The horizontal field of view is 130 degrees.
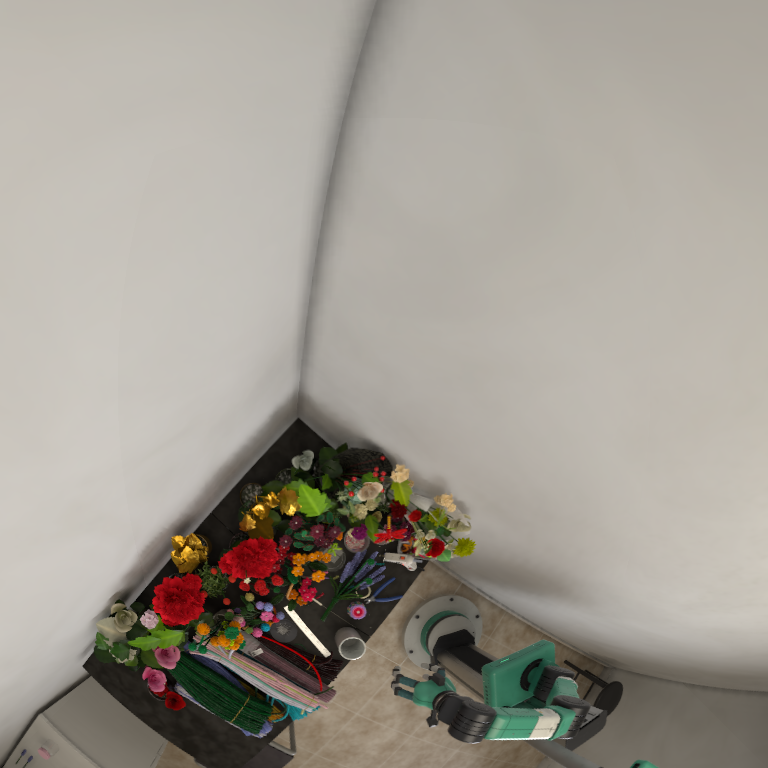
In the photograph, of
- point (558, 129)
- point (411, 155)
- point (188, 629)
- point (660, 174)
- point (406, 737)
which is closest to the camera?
point (660, 174)

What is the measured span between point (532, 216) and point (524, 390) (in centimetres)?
20.9

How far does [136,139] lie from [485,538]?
40.56 inches

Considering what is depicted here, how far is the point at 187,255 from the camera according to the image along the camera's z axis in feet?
0.771

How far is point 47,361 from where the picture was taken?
0.158 metres

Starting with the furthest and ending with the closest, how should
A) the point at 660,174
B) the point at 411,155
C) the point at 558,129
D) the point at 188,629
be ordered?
the point at 188,629
the point at 411,155
the point at 558,129
the point at 660,174

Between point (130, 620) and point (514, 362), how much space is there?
1.044 meters

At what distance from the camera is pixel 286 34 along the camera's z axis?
0.130 meters

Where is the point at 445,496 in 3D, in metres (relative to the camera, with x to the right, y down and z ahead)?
(0.135, 0.247, 0.708)

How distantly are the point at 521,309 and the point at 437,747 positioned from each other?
247.7 cm

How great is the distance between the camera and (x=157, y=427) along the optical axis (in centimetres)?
37.1

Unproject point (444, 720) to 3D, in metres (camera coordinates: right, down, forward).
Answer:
(0.115, 0.641, 0.411)

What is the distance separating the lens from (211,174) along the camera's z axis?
0.192 m

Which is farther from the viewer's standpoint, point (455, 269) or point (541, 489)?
point (541, 489)

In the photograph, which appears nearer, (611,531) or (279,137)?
(279,137)

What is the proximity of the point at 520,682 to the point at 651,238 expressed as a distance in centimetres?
132.3

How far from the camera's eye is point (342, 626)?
0.838 meters

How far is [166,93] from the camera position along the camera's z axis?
0.364 feet

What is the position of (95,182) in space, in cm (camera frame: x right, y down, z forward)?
(-16.3, -11.4, 11.7)

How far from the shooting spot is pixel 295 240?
0.366 m

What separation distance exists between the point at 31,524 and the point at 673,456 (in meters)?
0.715

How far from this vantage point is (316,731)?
1.125m

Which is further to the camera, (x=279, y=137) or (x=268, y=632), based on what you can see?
(x=268, y=632)
